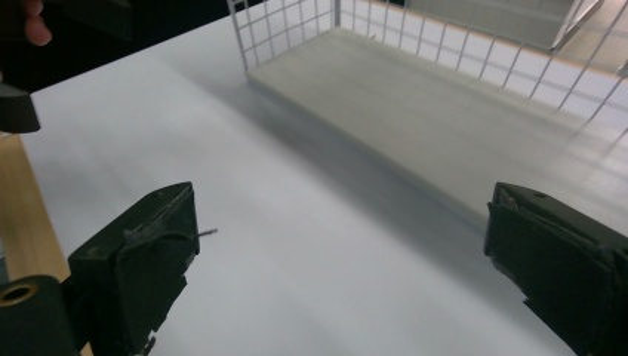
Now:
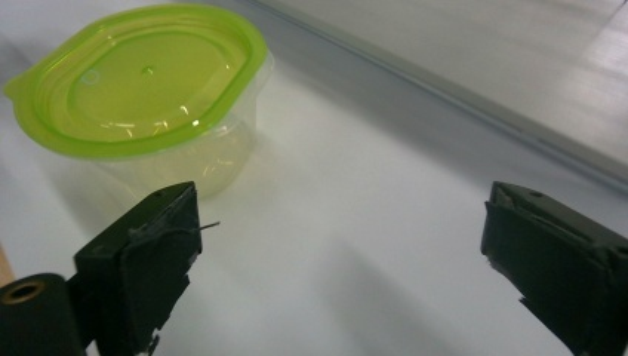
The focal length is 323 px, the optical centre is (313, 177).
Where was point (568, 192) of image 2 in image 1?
hidden
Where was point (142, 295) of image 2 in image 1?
on the gripper
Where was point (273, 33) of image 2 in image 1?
[316, 142]
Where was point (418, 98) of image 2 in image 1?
[446, 216]
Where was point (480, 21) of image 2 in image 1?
[499, 142]
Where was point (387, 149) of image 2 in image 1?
[420, 267]
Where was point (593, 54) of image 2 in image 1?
[601, 182]
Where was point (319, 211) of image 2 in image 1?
[363, 328]
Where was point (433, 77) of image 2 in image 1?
[459, 200]
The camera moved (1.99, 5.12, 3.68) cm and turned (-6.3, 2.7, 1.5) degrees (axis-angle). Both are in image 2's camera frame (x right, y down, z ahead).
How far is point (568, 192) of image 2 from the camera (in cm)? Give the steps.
Match in image 1: hidden, so can't triangulate
Estimated depth ≈ 16.6 cm
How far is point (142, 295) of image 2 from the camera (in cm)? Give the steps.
Match in image 1: it moves with the camera, so can't triangulate
Estimated depth ≈ 6.5 cm
